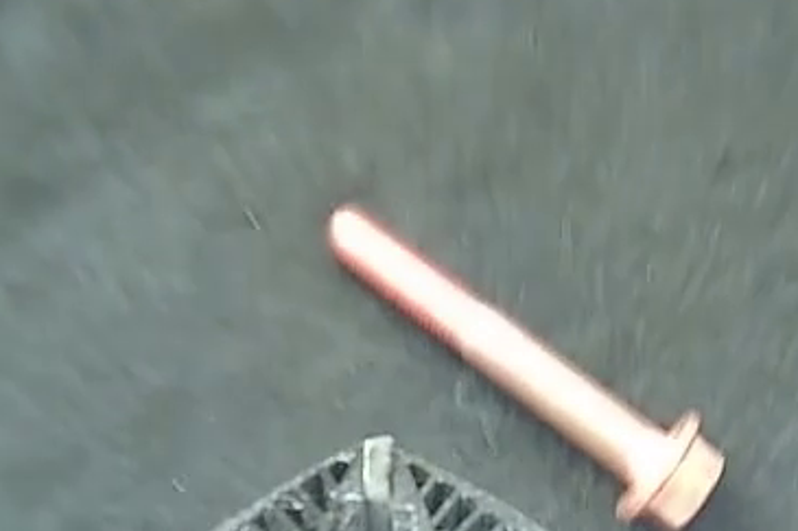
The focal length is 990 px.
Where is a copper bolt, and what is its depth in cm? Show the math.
Location: (523, 363)
Edges: (383, 298), (708, 495)
Size in pixels = sqrt((708 - 383)^2 + (495 - 298)^2) = 380 px
Actual size ≈ 6.2 cm
Depth = focal length * actual size / size in pixels = 990 * 6.2 / 380 = 16.2 cm
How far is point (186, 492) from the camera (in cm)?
16.5
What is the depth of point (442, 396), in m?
0.167
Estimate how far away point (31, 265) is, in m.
0.167
